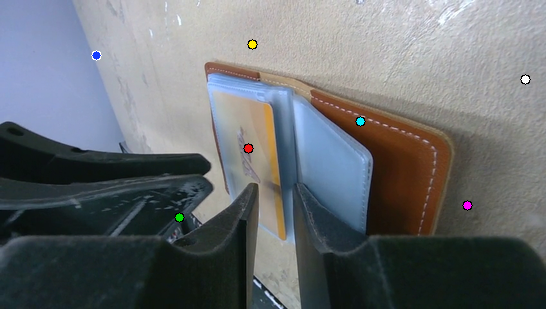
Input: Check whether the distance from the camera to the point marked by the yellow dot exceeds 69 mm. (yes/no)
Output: yes
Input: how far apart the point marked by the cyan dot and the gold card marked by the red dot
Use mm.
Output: ~75 mm
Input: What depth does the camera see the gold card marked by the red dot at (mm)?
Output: ~160 mm
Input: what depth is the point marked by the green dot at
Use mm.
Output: ~161 mm
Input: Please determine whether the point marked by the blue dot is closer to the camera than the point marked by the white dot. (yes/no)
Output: no
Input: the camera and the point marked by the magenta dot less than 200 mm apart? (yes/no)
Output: yes
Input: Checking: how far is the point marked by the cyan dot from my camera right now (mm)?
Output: ~102 mm
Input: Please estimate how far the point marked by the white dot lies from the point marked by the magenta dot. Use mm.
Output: ~40 mm
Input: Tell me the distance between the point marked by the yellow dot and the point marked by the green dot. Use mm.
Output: ~104 mm
